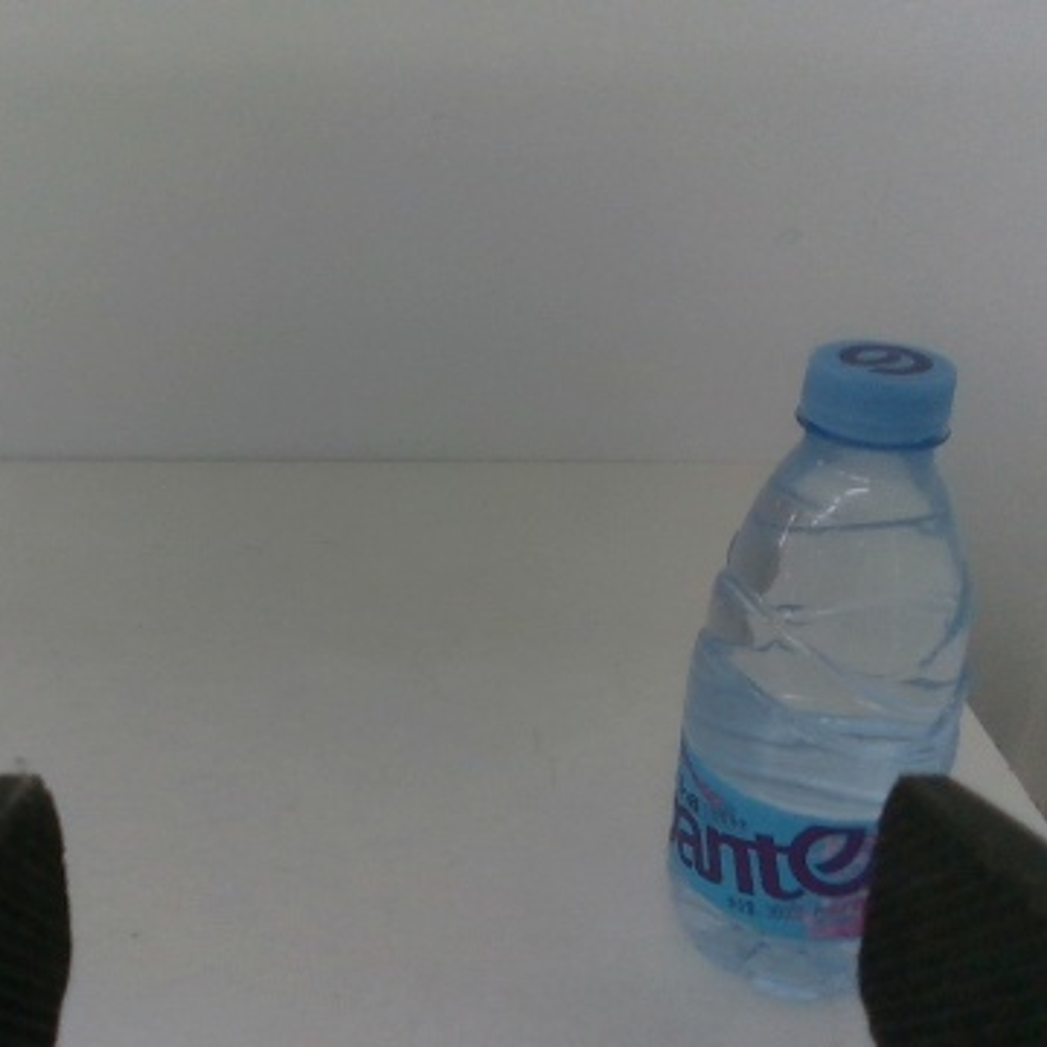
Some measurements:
Q: In an unaltered print of this photo, which half, right or left, should you tell a friend to check for the bottle @ (827, 667)?
A: Right
Q: Measuring in pixels up from the bottom edge of the photo, is the bottle @ (827, 667) at a lesser height than the blue cap @ (879, 388)?
A: Yes
